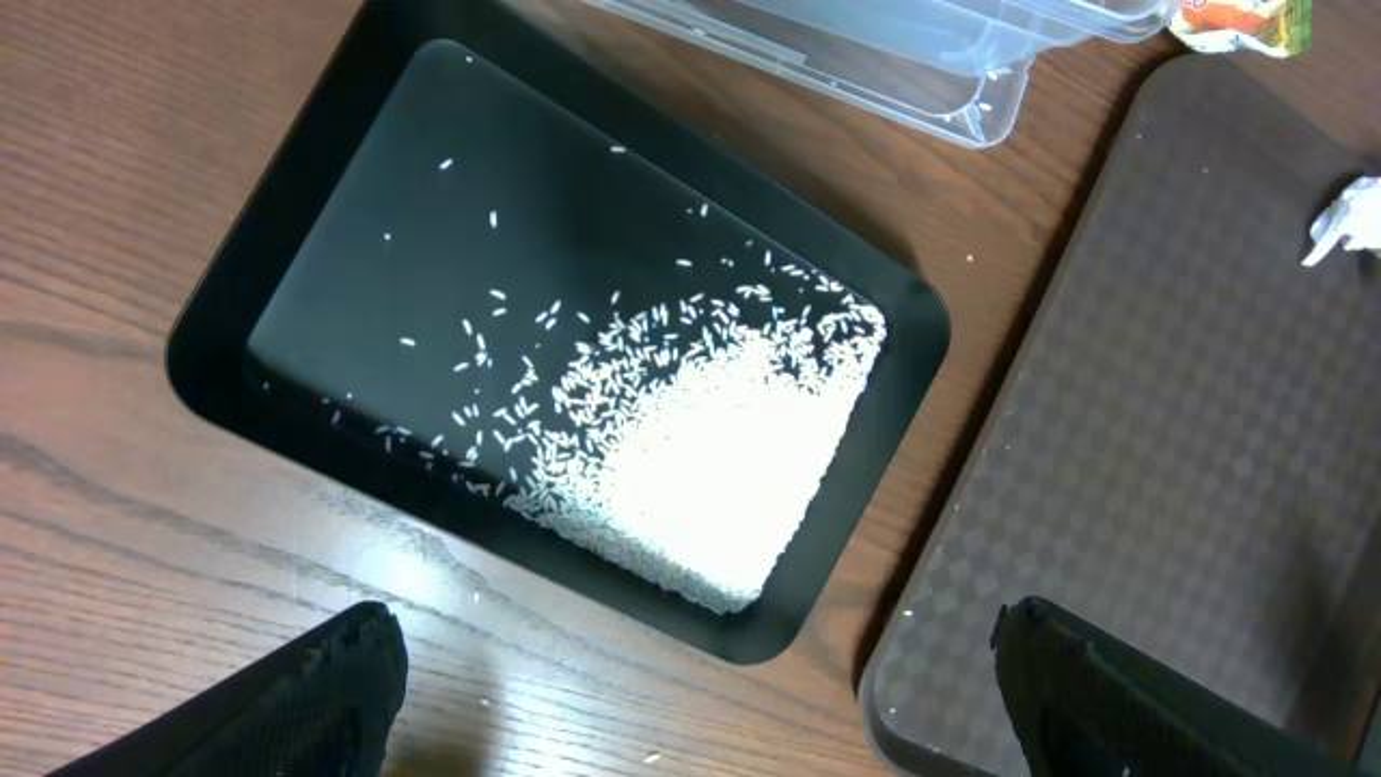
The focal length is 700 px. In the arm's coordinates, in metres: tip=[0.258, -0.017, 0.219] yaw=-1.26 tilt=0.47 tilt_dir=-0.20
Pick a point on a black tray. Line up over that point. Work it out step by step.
Black tray: pixel (529, 106)
Where the gripper would land: (570, 437)
Offset right in the picture ≈ -0.018 m
Offset up in the picture ≈ 0.146 m
Picture right, in the arm's axes = (cos(yaw), sin(yaw)) = (cos(-1.26), sin(-1.26)) = (0.306, -0.952)
Picture up, in the arm's axes = (-sin(yaw), cos(yaw)) = (0.952, 0.306)
Move = offset right × picture right + offset up × picture up = -0.018 × (0.306, -0.952) + 0.146 × (0.952, 0.306) = (0.133, 0.062) m
New position = tip + move = (0.258, -0.017) + (0.133, 0.062) = (0.391, 0.045) m
Distance to move = √(0.133² + 0.062²) = 0.147 m
Already lined up (within 0.02 m)? 0.147 ≥ 0.02, so no
